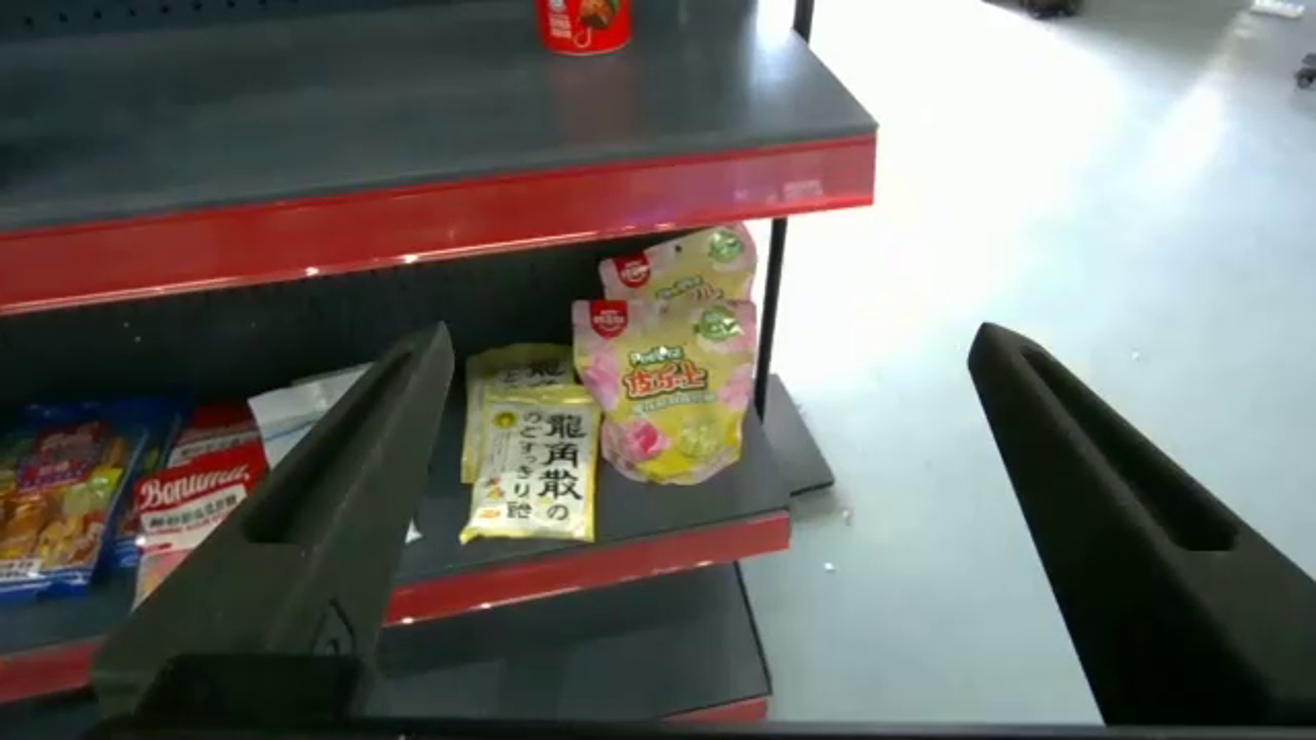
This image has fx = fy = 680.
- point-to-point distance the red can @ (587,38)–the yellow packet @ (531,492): 43 cm
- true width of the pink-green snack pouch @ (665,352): 16 cm
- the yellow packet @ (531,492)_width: 12 cm
